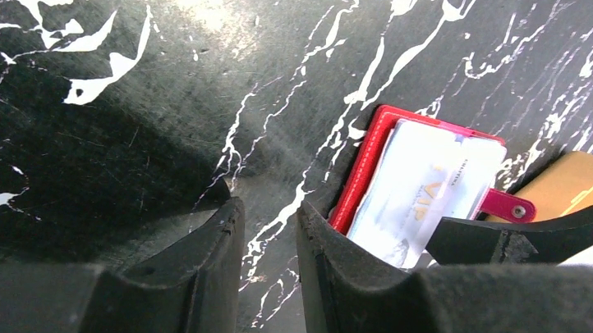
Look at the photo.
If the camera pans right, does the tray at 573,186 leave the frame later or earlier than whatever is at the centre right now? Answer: Later
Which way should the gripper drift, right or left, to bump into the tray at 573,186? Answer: Right
